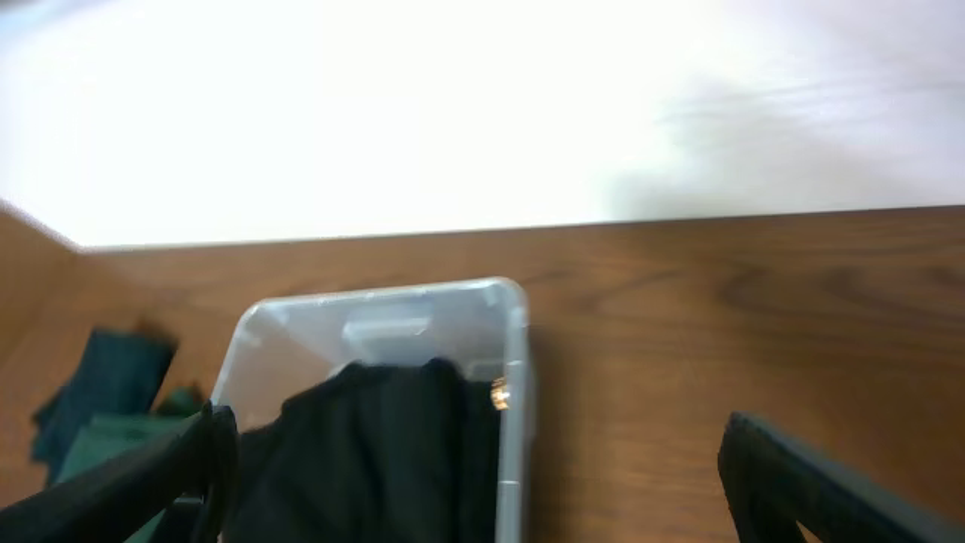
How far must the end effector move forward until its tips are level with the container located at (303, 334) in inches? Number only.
13.5
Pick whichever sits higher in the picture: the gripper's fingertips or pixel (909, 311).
pixel (909, 311)
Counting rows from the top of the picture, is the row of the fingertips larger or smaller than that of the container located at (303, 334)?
larger
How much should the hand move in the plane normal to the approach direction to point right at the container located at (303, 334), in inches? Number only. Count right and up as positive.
(-6.9, -7.5)
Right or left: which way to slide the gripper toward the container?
left
